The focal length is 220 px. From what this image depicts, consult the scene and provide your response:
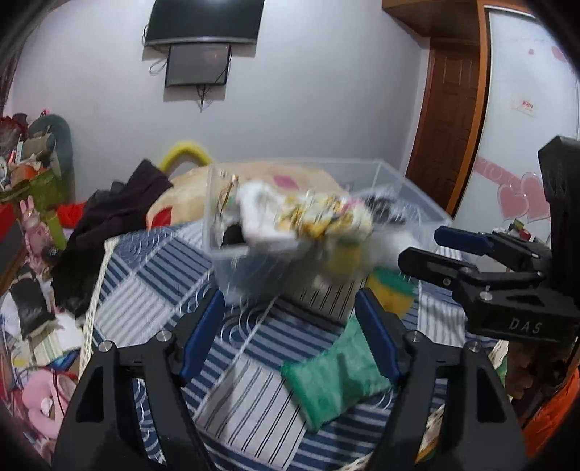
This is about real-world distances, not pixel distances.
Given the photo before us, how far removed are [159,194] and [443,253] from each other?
2.573ft

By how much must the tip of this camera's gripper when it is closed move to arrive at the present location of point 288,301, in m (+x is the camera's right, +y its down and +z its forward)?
(-0.002, 0.030, 0.074)

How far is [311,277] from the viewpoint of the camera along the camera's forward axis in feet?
0.651

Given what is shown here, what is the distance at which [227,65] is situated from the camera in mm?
1056

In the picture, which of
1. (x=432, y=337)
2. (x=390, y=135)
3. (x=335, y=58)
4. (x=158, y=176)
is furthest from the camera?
(x=390, y=135)

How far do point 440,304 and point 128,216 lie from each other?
786 mm

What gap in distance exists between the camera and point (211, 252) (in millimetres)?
148

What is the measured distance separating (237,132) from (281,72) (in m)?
0.540

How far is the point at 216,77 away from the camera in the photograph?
1.077 metres

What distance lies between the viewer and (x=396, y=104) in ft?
5.643

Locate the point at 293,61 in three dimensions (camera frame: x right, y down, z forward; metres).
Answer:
(0.021, -1.223, 1.236)

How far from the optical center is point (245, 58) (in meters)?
1.117

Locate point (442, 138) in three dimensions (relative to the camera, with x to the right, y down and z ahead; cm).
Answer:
(144.4, -90.7, 160.9)

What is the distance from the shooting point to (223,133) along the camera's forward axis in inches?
54.05

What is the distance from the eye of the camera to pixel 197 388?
0.127 meters

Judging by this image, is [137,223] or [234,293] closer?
[234,293]

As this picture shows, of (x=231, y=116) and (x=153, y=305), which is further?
(x=231, y=116)

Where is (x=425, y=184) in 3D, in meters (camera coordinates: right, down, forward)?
(1.360, -0.502, 1.908)

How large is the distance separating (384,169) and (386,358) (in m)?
0.304

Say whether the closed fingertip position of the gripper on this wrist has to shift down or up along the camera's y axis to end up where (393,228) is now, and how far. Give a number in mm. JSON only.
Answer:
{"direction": "up", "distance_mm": 39}

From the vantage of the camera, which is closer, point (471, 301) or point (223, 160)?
point (471, 301)

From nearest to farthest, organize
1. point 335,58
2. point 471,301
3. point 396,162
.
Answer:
point 471,301 → point 335,58 → point 396,162

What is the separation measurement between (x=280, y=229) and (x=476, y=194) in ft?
4.646

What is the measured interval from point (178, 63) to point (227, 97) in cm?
42.9

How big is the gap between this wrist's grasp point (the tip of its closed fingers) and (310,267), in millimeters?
59

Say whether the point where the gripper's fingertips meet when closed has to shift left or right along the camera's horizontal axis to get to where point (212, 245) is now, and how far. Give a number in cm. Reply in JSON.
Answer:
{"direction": "left", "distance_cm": 5.8}

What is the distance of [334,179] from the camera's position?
31.4cm
